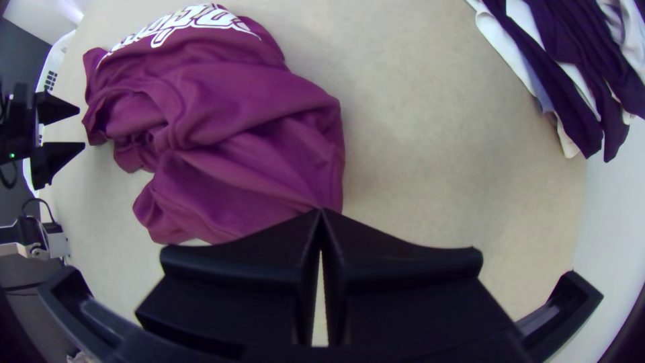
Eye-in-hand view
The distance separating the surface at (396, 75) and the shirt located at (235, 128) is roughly 153 millimetres.
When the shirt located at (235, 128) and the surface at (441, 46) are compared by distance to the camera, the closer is the shirt located at (235, 128).
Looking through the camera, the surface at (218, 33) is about 146 millimetres away.
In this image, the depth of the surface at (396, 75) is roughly 204 millimetres.
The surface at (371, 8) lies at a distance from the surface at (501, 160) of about 215 millimetres.
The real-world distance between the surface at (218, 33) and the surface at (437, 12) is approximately 234 millimetres.
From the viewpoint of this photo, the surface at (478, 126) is 193 millimetres away.
